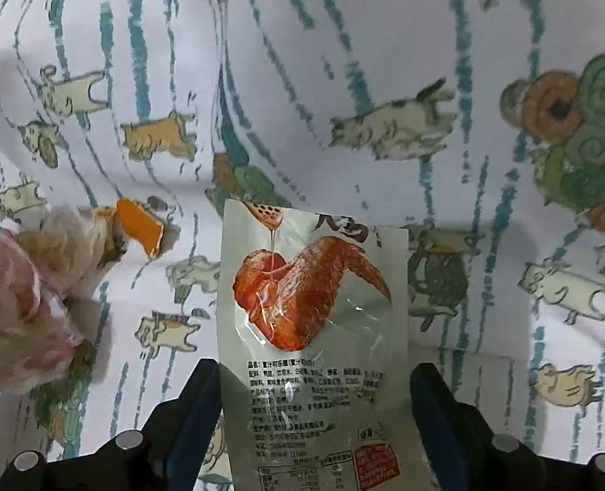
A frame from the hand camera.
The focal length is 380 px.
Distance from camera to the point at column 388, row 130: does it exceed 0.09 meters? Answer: Yes
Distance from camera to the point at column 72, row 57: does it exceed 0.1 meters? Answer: Yes
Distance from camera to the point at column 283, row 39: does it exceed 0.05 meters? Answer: Yes
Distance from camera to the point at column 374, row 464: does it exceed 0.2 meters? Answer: No
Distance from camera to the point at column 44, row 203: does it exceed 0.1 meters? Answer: Yes
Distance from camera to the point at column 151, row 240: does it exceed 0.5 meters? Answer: No
